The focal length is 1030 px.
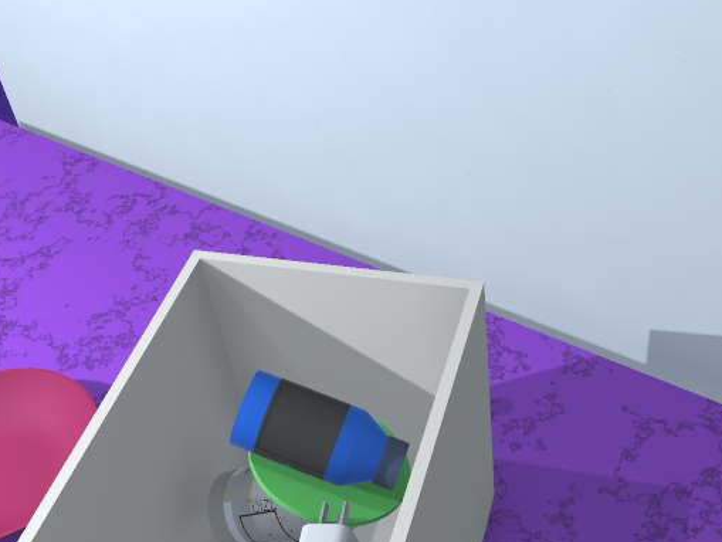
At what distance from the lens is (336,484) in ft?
1.977

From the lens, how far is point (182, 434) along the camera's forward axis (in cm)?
69.8

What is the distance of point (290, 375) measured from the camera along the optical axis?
2.472 feet

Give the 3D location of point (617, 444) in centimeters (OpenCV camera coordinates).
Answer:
(20.1, 13.6, 81.3)

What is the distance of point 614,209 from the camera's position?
0.824 metres

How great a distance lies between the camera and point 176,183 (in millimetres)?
1202

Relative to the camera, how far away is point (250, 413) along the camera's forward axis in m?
0.593

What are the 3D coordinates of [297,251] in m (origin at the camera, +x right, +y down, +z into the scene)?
(-0.064, -0.019, 1.034)

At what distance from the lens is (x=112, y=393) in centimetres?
61.1

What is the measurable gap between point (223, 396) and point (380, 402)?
0.117 m

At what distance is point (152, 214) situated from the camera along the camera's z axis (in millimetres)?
1109

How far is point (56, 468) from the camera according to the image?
85.3cm

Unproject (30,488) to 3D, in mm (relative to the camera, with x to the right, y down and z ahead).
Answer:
(-272, 179, 841)

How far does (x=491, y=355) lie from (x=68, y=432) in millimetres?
369
